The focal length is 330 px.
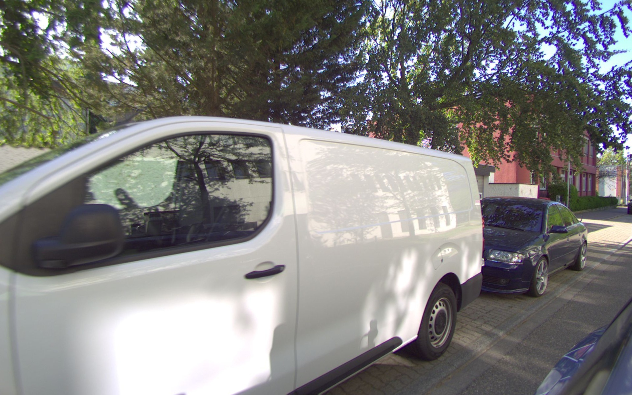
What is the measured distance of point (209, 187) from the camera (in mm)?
1566

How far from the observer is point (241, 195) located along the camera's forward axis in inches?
64.8

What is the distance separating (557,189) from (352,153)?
90.7ft

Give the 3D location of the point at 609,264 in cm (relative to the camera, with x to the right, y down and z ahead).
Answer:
(660, 151, 725)

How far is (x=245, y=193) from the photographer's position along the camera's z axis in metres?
1.60

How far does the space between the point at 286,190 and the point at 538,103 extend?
8.36 m

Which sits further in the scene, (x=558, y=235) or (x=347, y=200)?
(x=558, y=235)

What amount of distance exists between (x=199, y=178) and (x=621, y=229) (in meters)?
18.6

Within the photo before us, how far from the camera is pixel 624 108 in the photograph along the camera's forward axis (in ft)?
23.0

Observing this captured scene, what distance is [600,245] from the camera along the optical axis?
966 cm

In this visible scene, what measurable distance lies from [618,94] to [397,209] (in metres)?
9.33

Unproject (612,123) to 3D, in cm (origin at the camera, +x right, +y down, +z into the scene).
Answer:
(649, -147, 706)

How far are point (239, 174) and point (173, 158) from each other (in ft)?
1.10

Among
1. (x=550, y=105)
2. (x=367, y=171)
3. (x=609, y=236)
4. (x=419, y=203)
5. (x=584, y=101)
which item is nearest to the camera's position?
(x=367, y=171)

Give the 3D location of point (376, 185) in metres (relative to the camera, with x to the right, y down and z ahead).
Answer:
(0.47, -0.06, 2.35)

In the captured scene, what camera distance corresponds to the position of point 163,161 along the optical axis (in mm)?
1453

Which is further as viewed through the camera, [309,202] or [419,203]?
[419,203]

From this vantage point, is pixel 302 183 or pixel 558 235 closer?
pixel 302 183

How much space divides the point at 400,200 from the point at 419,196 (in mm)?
278

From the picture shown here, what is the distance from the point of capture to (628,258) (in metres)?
7.89

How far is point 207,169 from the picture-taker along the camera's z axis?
1.54 meters

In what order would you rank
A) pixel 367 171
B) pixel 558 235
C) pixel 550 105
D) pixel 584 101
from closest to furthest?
1. pixel 367 171
2. pixel 558 235
3. pixel 584 101
4. pixel 550 105

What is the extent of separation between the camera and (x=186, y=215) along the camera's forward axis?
5.30 ft
